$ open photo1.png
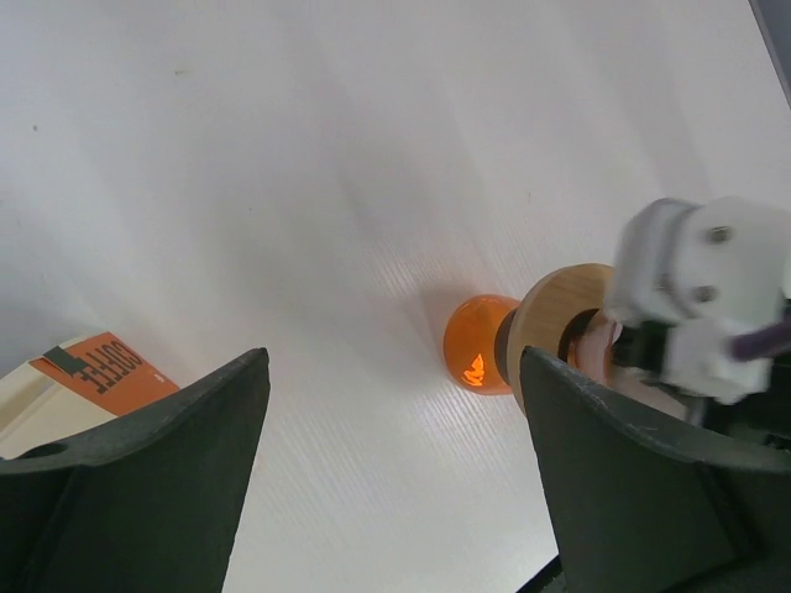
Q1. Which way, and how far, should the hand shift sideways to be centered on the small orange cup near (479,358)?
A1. 6.7 cm right

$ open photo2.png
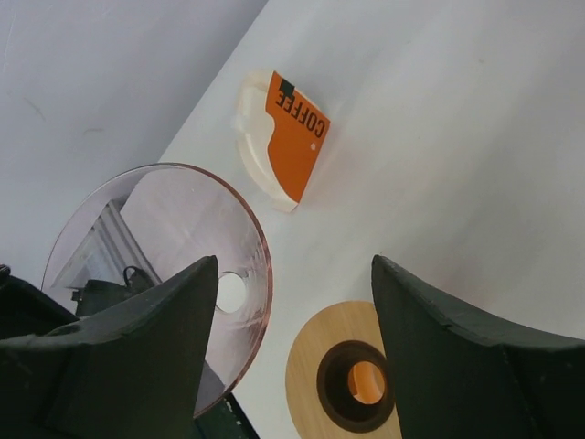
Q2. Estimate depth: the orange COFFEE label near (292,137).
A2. around 46.9 cm

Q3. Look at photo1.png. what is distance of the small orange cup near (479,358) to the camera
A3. around 39.7 cm

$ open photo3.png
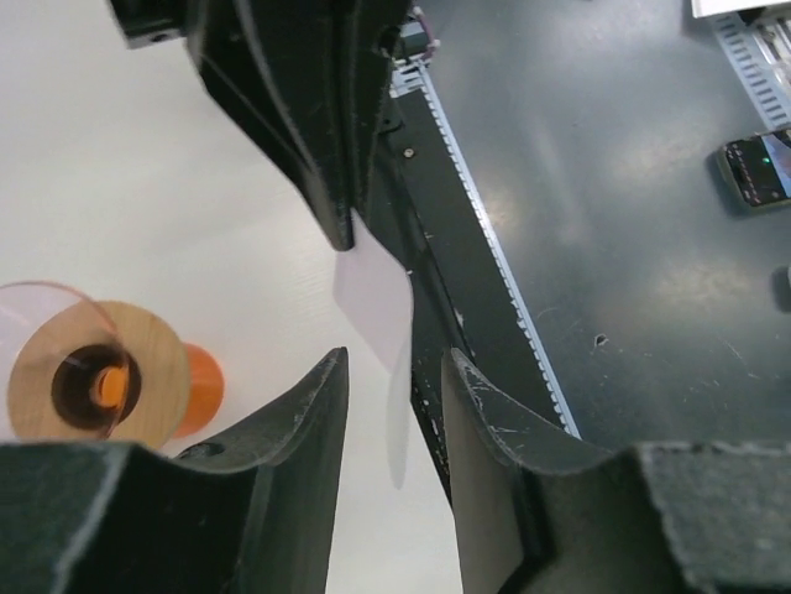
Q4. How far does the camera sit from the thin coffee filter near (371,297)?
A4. around 19.9 cm

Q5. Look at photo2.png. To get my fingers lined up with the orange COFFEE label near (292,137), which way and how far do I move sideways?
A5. 0.4 cm left

